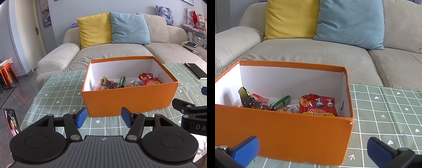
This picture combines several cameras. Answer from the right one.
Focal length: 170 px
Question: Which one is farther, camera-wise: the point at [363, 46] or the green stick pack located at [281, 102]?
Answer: the point at [363, 46]

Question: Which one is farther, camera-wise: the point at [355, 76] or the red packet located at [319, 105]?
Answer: the point at [355, 76]

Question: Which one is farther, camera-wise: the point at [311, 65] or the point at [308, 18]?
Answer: the point at [308, 18]

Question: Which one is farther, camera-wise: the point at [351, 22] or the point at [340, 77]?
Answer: the point at [351, 22]

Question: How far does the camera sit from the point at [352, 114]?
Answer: 26 cm

